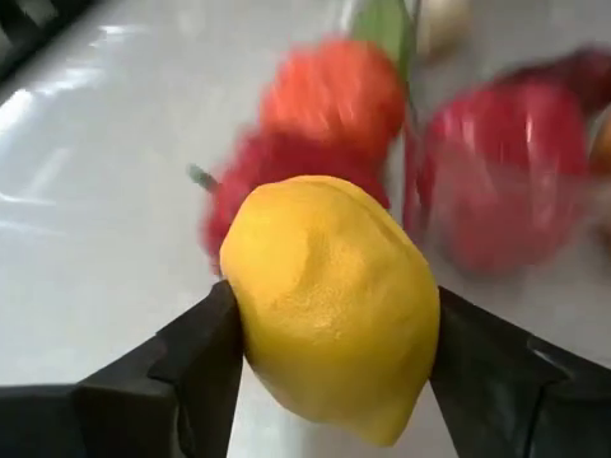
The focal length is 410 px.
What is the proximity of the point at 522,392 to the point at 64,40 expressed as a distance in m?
0.462

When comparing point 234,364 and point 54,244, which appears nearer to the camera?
point 234,364

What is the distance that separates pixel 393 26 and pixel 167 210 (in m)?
0.182

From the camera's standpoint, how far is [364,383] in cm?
8.2

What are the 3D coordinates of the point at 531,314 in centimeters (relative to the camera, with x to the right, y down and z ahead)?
(10.0, 3.8, 18.4)

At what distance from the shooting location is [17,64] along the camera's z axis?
347mm

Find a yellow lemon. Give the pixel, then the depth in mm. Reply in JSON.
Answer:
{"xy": [327, 305], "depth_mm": 79}

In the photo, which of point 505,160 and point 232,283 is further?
point 505,160

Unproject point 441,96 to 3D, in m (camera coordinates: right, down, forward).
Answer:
(0.094, -0.092, 0.289)

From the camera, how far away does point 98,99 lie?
12.46 inches

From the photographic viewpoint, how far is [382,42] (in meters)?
0.253

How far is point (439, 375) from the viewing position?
9.2 cm

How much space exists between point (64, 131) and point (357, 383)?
0.301 metres

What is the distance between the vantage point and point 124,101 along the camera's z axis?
0.312 metres

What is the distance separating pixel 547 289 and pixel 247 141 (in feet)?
0.496

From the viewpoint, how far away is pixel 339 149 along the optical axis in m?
0.168

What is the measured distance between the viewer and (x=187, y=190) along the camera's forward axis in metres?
0.248

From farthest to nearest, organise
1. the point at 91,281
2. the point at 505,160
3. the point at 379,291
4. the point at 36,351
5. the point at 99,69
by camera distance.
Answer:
the point at 99,69
the point at 91,281
the point at 36,351
the point at 505,160
the point at 379,291
